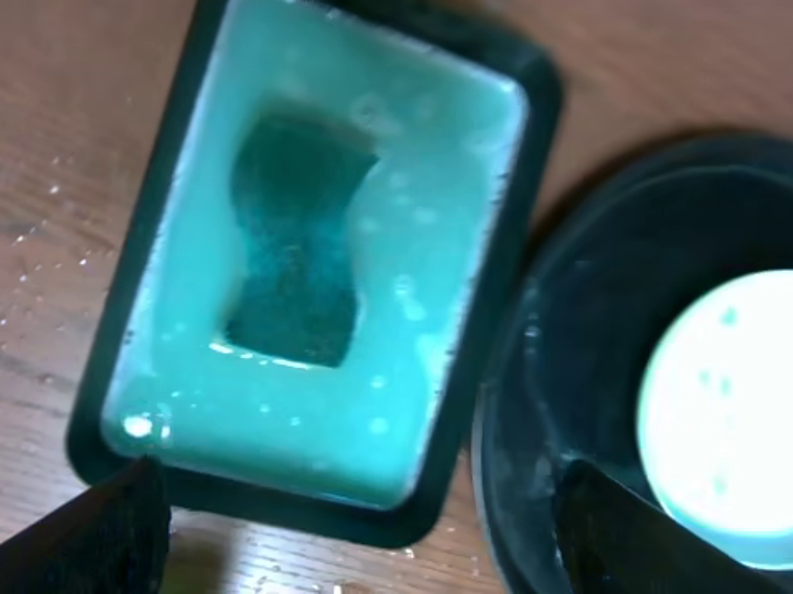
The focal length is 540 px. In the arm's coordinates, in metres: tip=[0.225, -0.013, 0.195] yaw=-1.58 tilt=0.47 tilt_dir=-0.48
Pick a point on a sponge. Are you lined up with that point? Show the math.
Sponge: at (304, 162)
Where the gripper would land: (277, 347)
Error right in the image ≈ 0.013 m
Error up in the image ≈ 0.096 m
Image right, in the arm's axes = (cos(yaw), sin(yaw)) = (cos(-1.58), sin(-1.58)) = (-0.009, -1.000)
Image up, in the arm's axes = (-sin(yaw), cos(yaw)) = (1.000, -0.009)
Move = error right × image right + error up × image up = 0.013 × (-0.009, -1.000) + 0.096 × (1.000, -0.009) = (0.096, -0.014) m
Target = tip + move = (0.225, -0.013) + (0.096, -0.014) = (0.321, -0.027) m
Distance to move = √(0.096² + (-0.014)²) = 0.097 m
Lined up (within 0.02 m)? 0.097 ≥ 0.02, so no
